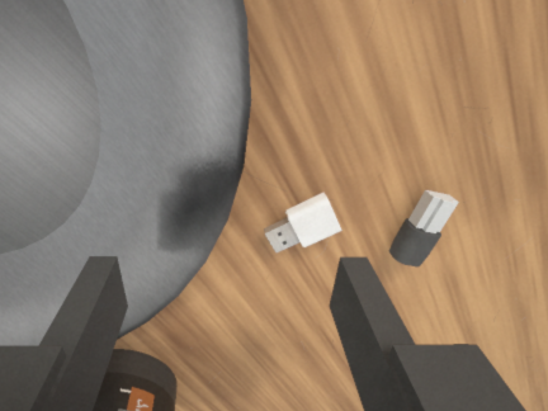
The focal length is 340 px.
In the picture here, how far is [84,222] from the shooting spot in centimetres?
13.2

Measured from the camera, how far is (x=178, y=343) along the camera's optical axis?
0.180 metres

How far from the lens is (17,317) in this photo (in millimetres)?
138

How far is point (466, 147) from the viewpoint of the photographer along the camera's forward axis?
15.0 centimetres

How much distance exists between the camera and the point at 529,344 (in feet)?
0.723

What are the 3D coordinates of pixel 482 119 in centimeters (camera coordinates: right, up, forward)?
(7.9, 3.2, 14.5)

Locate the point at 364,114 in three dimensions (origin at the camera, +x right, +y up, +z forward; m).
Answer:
(0.033, 0.033, 0.137)

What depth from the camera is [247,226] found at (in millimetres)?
151

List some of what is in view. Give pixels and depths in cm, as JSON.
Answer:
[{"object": "plug", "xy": [303, 225], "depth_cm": 14.6}, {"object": "plate", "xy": [24, 126], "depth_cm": 11.4}]

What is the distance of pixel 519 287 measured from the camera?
0.194 meters

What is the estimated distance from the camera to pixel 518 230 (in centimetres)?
17.5
